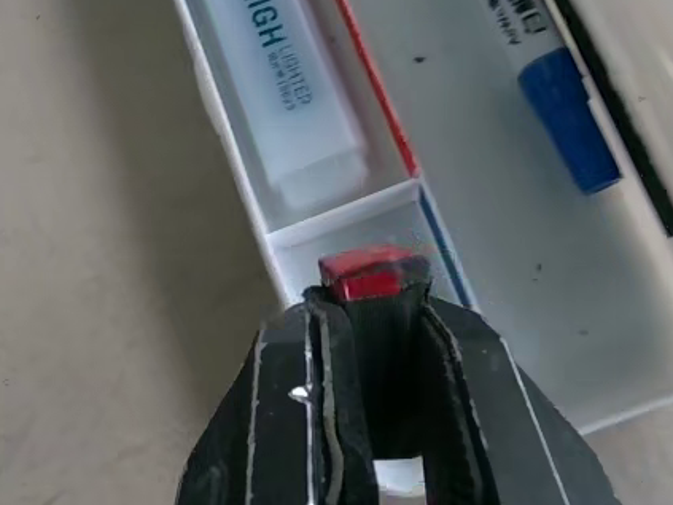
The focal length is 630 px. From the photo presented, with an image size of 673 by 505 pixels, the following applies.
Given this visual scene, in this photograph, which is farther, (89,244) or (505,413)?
(89,244)

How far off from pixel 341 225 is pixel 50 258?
77mm

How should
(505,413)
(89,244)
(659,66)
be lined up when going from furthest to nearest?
(89,244) → (659,66) → (505,413)

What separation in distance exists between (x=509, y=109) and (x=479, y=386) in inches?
4.06

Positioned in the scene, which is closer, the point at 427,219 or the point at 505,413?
the point at 505,413

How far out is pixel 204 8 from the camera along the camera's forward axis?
15.2 centimetres

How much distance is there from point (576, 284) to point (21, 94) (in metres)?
0.151

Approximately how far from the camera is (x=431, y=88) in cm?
16.0

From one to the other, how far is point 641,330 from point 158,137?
0.126 m

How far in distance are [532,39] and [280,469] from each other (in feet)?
0.422

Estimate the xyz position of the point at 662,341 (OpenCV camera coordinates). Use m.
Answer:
(0.073, 0.020, 0.142)

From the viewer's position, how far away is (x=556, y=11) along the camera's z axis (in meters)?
0.149

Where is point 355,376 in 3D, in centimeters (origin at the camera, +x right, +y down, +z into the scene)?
(0.2, 1.5, 7.5)

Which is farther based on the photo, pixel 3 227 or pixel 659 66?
pixel 3 227

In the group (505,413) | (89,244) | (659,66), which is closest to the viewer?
(505,413)

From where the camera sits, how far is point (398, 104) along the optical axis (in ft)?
0.524

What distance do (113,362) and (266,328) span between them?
0.282 ft

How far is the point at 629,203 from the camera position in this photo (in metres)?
0.146

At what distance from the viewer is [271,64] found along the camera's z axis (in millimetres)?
149

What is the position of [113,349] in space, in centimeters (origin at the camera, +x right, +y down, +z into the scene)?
(-5.6, 2.4, 15.3)

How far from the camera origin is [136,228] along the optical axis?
0.158m

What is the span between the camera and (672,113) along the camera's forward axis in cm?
13.1

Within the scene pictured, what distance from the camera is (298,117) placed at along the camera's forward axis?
14.7 centimetres
